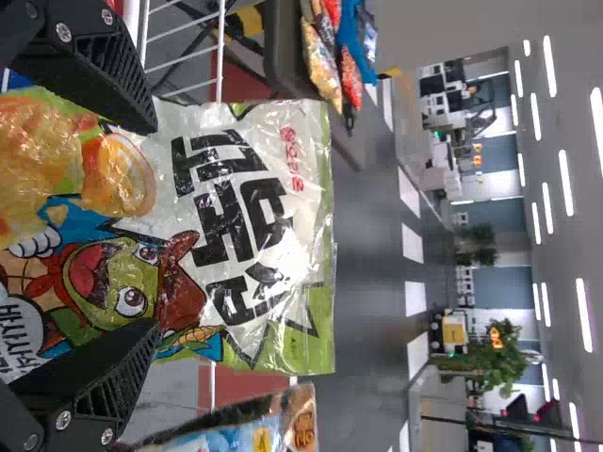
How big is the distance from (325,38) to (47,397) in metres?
1.22

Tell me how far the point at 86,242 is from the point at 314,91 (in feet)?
3.27

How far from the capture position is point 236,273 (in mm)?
187

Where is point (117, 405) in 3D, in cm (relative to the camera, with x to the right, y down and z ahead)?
(-6.2, 6.0, 12.2)

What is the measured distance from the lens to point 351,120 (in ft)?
4.59

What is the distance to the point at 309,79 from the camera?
1058 mm

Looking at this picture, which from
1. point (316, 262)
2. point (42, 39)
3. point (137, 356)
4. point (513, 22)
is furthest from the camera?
point (513, 22)

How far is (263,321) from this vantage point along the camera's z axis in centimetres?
19.6

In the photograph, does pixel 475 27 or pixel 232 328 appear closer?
pixel 232 328

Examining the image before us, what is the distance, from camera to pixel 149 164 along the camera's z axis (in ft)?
0.60

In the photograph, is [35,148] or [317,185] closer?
[35,148]

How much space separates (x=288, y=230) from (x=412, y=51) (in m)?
2.09

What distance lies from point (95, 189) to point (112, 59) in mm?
74

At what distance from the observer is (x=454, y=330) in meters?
6.53

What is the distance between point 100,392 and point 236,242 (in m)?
0.09

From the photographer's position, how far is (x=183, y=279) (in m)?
0.18

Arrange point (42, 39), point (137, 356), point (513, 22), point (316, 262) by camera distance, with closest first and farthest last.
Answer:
point (42, 39)
point (137, 356)
point (316, 262)
point (513, 22)

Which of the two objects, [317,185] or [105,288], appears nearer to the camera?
[105,288]

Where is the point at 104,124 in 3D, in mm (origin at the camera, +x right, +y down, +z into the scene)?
(-98, -48, 180)

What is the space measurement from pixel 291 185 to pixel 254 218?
0.03 metres

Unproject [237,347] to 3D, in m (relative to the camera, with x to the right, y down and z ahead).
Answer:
(-0.036, 0.065, 0.196)

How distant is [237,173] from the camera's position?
0.20m

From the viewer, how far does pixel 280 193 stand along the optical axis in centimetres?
20.1
